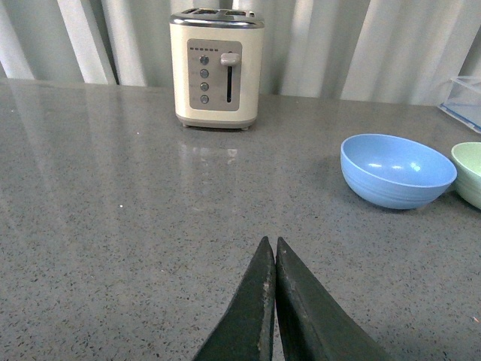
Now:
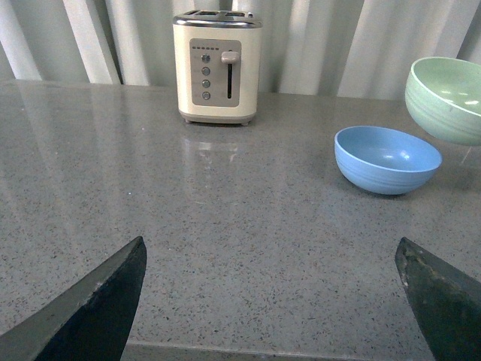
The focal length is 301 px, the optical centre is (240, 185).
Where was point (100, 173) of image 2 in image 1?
[90, 182]
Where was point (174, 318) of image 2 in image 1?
[165, 355]
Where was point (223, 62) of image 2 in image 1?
[222, 64]
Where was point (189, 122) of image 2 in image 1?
[187, 127]
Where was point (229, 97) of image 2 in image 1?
[229, 101]
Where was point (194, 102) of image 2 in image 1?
[192, 106]
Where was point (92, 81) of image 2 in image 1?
[86, 81]
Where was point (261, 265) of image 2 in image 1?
hidden
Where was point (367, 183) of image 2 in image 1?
[376, 197]
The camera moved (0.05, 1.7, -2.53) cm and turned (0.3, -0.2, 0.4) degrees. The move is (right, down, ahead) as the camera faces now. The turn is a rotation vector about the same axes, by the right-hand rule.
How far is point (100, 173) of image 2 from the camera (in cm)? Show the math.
In image 1: (90, 182)
Lens distortion: small
Without the rotation = (90, 182) rotated by (-0.3, 0.2, -0.4) degrees = (91, 185)
Parallax in y = 185 - 173 = 12 px
Pixels from centre = 185 - 185 = 0 px
Depth = (focal length × move down - pixels from centre × move ahead) / parallax = (301 × 1.7 - 0 × (-2.53)) / 12 = (511.7 - 0) / 12 = 511.7 / 12 = 42.6 cm
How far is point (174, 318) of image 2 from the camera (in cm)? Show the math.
In image 1: (165, 355)
Lens distortion: small
Without the rotation = (165, 355) rotated by (-0.3, 0.2, -0.4) degrees = (167, 357)
Parallax in y = 357 - 318 = 39 px
Pixels from centre = 357 - 185 = 172 px
Depth = (focal length × move down - pixels from centre × move ahead) / parallax = (301 × 1.7 - 172 × (-2.53)) / 39 = (511.7 - (-435.16)) / 39 = 946.86 / 39 = 24.3 cm
